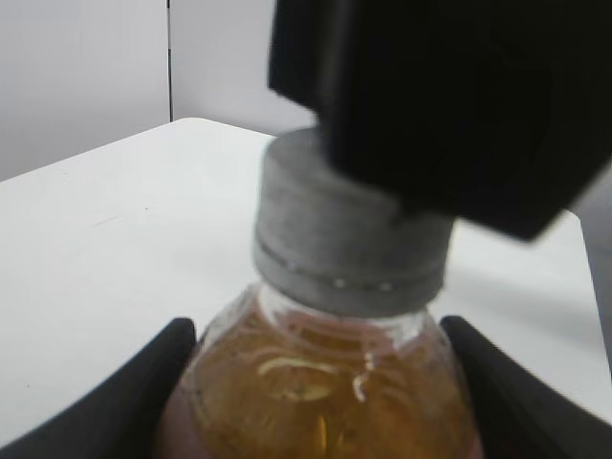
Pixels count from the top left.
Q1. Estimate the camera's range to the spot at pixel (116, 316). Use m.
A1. 0.333

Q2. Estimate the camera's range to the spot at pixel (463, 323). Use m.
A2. 0.112

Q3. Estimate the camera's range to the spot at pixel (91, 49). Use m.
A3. 0.601

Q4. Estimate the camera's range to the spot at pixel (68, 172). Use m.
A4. 0.536

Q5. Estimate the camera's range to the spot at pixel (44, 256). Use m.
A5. 0.388

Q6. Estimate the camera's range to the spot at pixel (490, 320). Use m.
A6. 0.361

